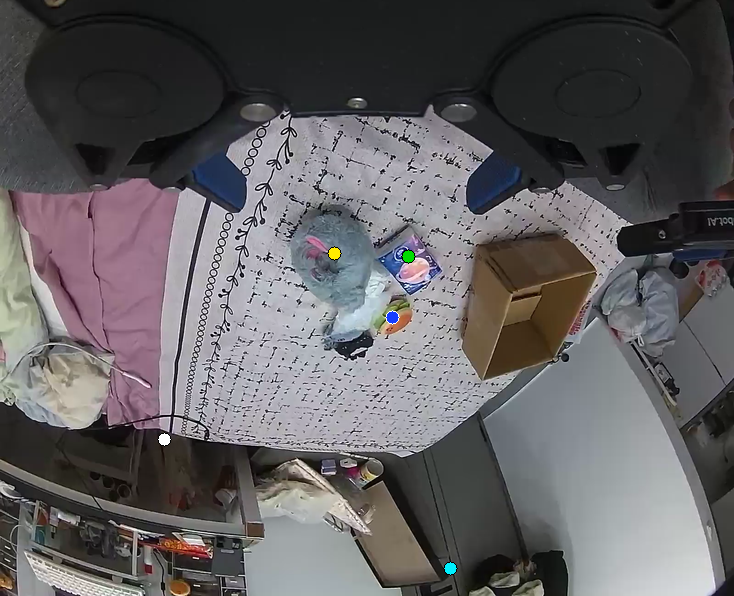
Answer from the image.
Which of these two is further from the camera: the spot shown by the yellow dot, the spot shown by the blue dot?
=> The spot shown by the blue dot
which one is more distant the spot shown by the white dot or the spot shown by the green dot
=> The spot shown by the white dot
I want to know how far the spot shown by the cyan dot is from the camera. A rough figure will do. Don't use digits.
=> Forty-three inches
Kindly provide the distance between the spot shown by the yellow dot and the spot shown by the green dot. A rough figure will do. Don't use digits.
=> Four inches
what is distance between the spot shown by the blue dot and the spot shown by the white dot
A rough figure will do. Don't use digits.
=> Thirty-five inches
